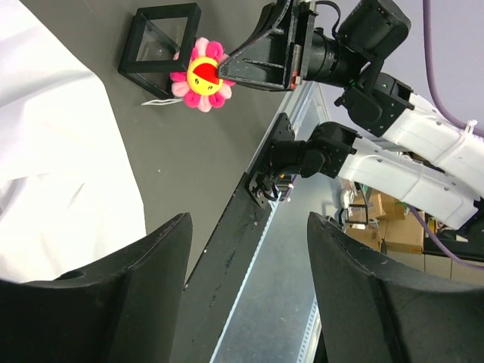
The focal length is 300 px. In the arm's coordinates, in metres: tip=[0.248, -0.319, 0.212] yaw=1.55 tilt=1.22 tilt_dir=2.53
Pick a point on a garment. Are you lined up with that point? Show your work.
Garment: at (71, 204)
Spot straight below the gripper: (73, 207)
Gap right in the image ≈ -0.001 m
Gap up in the image ≈ 0.003 m
Image right, in the arm's axes = (cos(yaw), sin(yaw)) = (cos(1.55), sin(1.55)) = (0.021, 1.000)
Image up, in the arm's axes = (-sin(yaw), cos(yaw)) = (-1.000, 0.021)
Move = gap right * image right + gap up * image up = -0.001 * (0.021, 1.000) + 0.003 * (-1.000, 0.021) = (-0.003, -0.001) m
Goal = tip + move = (0.248, -0.319) + (-0.003, -0.001) = (0.245, -0.320) m
Length of the move = sqrt((-0.003)^2 + (-0.001)^2) = 0.003 m
Lined up (within 0.02 m)? 0.003 < 0.02, so yes
